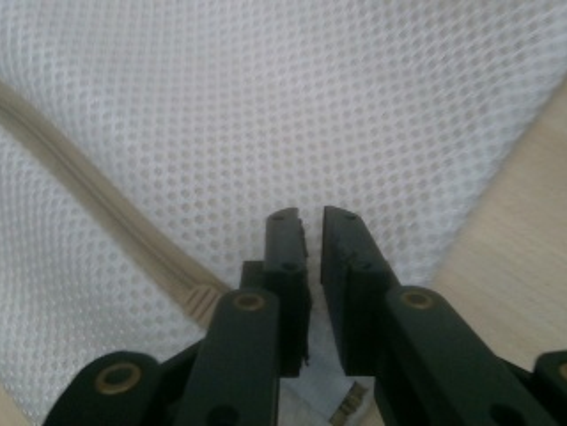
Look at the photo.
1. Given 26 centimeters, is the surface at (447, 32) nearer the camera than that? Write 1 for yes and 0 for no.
1
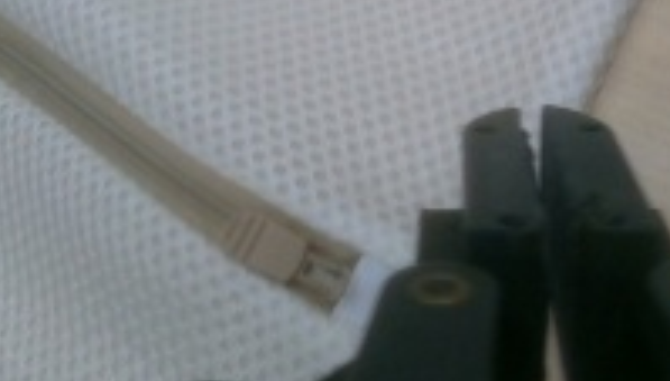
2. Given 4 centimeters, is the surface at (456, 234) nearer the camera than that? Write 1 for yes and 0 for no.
0
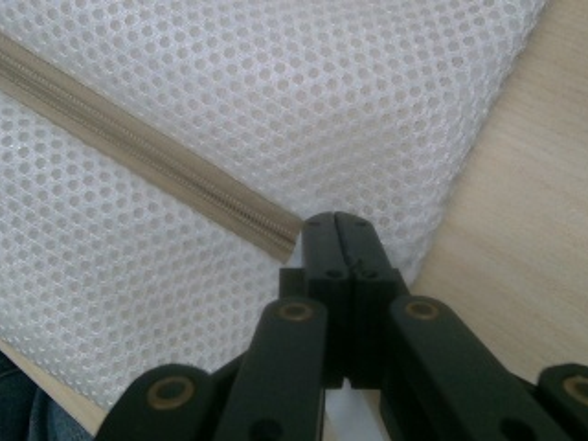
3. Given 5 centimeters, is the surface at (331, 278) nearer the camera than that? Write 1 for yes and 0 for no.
0
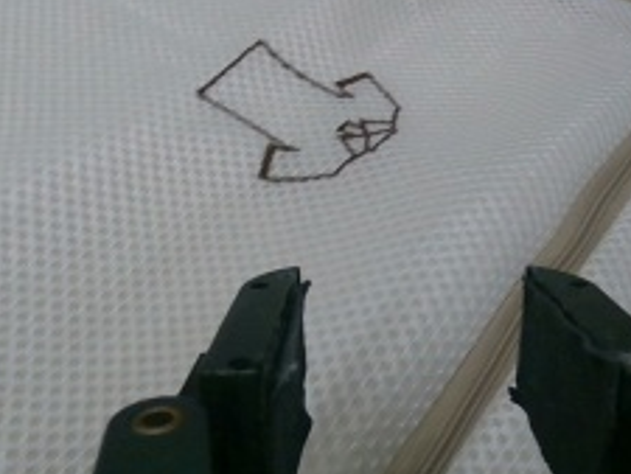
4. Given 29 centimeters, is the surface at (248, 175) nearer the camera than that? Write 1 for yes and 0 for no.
1
